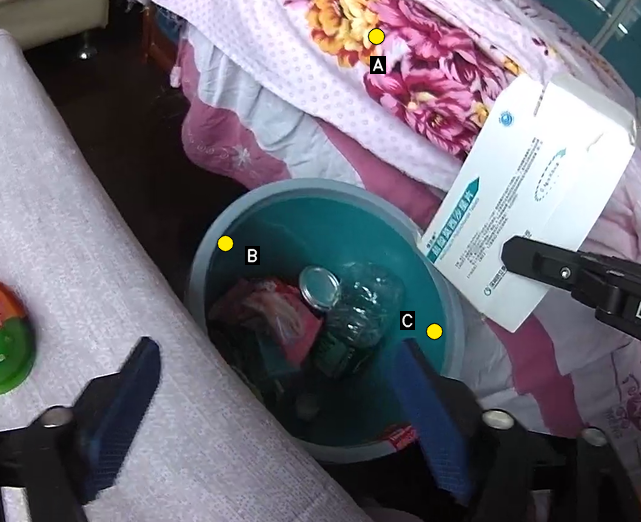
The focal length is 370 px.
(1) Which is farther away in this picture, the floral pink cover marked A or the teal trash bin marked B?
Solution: the floral pink cover
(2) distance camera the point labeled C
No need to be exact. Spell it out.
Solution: thirty-four centimetres
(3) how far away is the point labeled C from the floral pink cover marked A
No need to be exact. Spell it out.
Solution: twenty-nine centimetres
